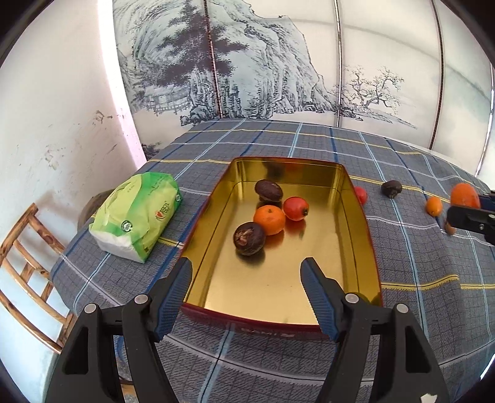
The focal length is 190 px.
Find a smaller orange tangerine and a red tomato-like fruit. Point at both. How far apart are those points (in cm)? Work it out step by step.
Smaller orange tangerine: pixel (269, 219), depth ≈ 21.5 cm
Red tomato-like fruit: pixel (295, 208), depth ≈ 22.8 cm
Difference in the image plane ≈ 3.7 cm
Depth difference = 22.8 − 21.5 = 1.3 cm
Distance = √(difference in the image plane² + depth difference²) = √(3.7² + 1.3²) = 3.9 cm
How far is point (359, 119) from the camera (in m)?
0.61
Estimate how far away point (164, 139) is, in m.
0.85
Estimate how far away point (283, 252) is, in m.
0.21
